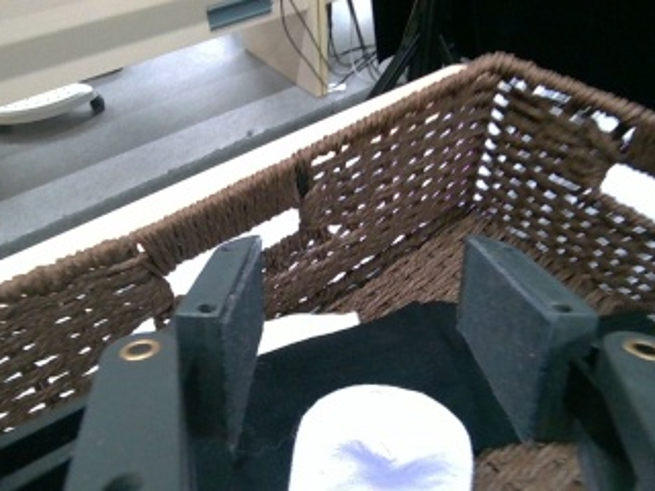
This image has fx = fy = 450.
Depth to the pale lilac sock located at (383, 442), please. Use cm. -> The camera is 19.2 cm from the pale lilac sock located at (383, 442).
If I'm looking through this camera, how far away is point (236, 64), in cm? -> Maybe 195.6 cm.
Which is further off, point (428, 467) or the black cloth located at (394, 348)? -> My answer is the black cloth located at (394, 348).
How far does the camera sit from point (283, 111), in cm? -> About 167.6 cm from the camera.
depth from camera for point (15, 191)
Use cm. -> 142.5 cm from the camera.
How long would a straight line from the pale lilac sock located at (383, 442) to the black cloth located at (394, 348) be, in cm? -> Just about 5.2 cm.
